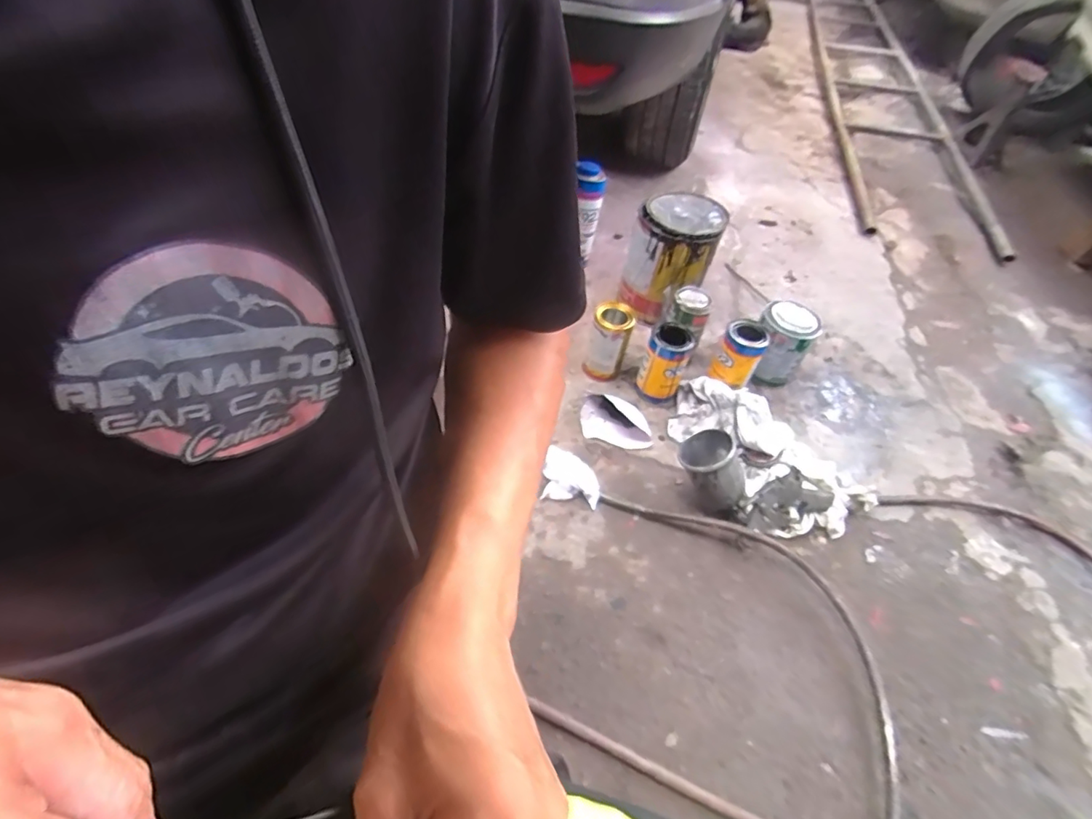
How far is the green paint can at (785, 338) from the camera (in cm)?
100.1
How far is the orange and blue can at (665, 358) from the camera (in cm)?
93.7
